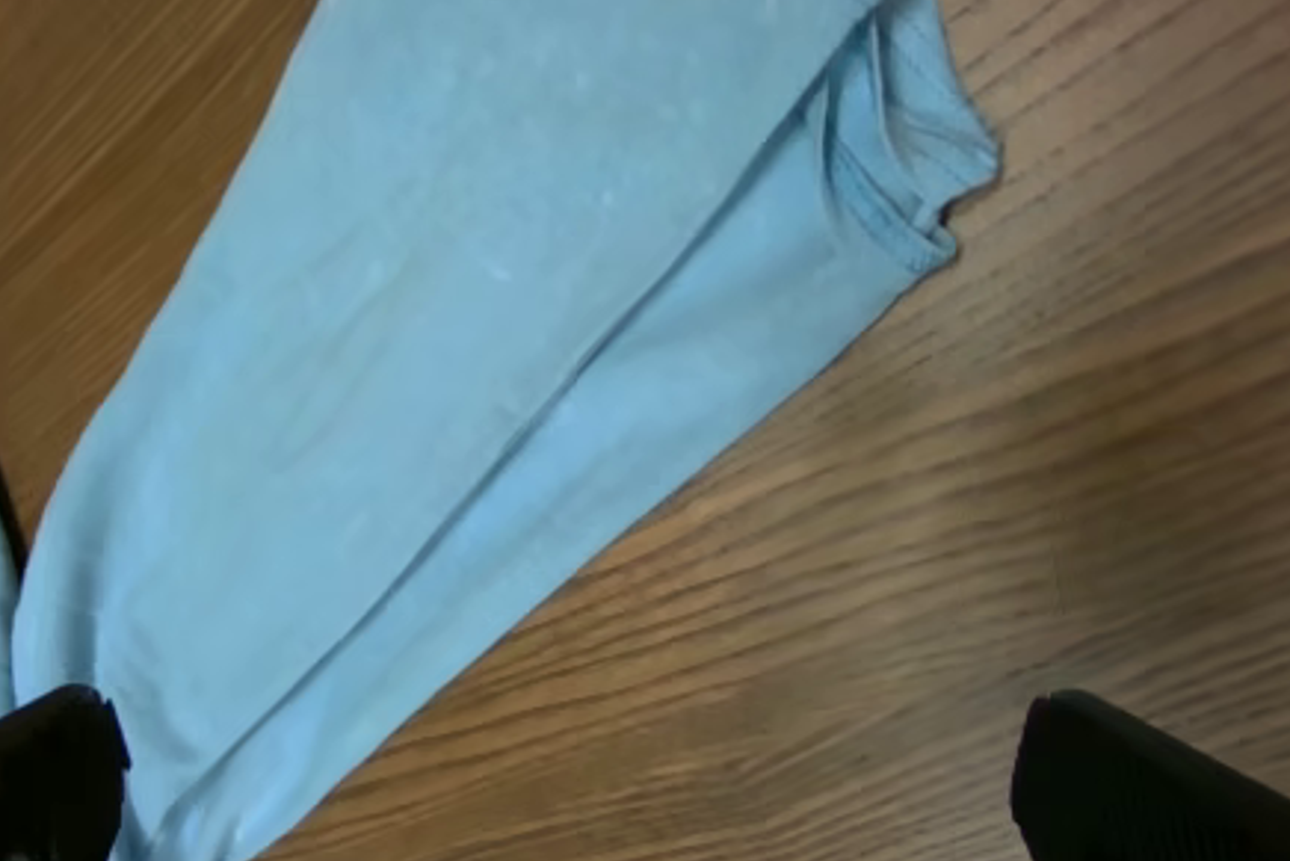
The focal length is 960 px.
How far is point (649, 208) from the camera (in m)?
0.277
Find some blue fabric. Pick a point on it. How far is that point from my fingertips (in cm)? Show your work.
Where the fingertips would meet: pixel (566, 739), depth ~ 9.5 cm
Blue fabric: pixel (619, 152), depth ~ 27.9 cm
Forward = object depth - fingertip depth = 27.9 - 9.5 = 18.4 cm
Right of the fingertips ~ 1.5 cm
Down from the fingertips ~ -10.3 cm
Straight-line distance = sqrt(forward**2 + right**2 + down**2) = sqrt(18.4**2 + 1.5**2 + (-10.3)**2) = 21.1 cm
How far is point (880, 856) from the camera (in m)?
0.270
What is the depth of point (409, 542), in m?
0.325
